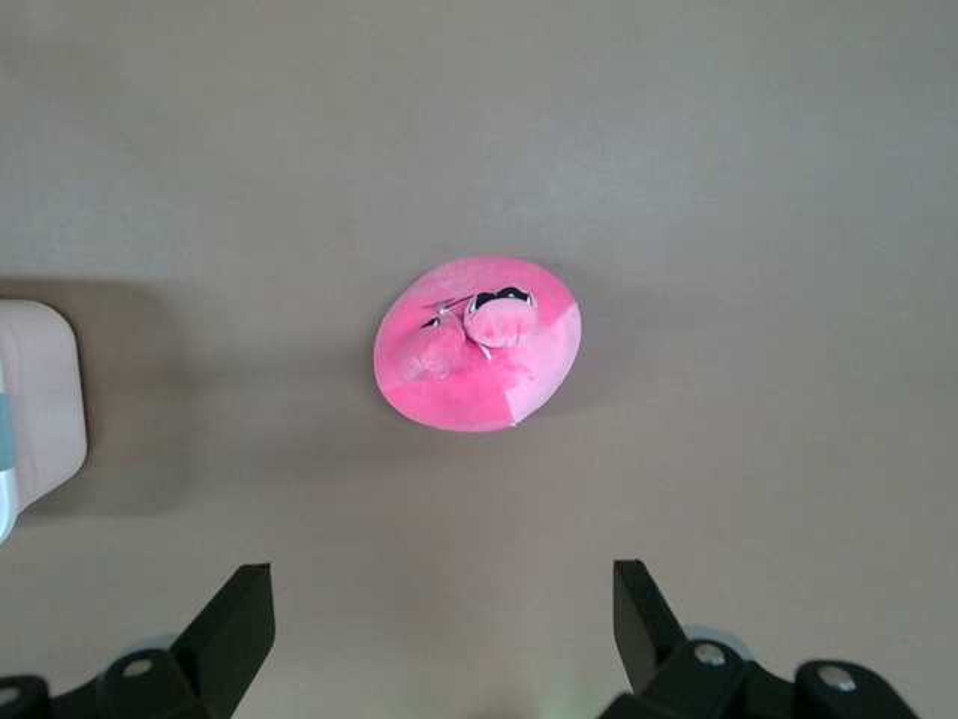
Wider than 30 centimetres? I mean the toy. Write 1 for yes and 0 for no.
0

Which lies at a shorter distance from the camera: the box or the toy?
toy

